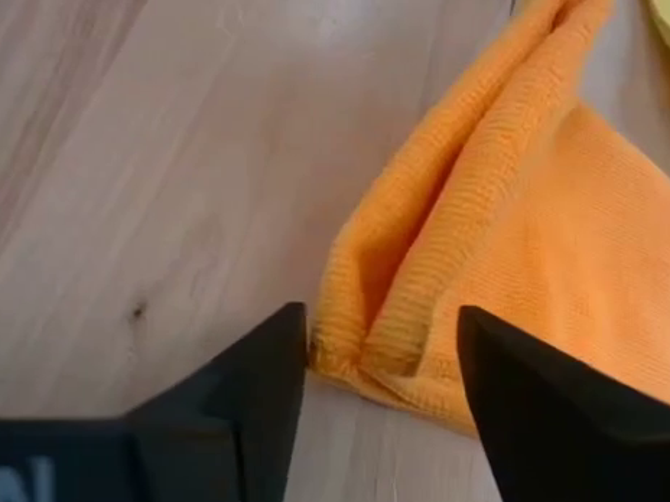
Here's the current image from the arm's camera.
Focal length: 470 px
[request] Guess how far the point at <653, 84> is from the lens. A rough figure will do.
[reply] Roughly 31 centimetres from the viewpoint.
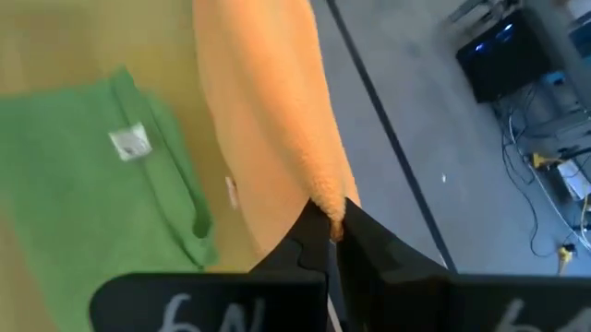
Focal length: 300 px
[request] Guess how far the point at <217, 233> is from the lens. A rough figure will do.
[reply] Roughly 23 centimetres from the viewpoint.
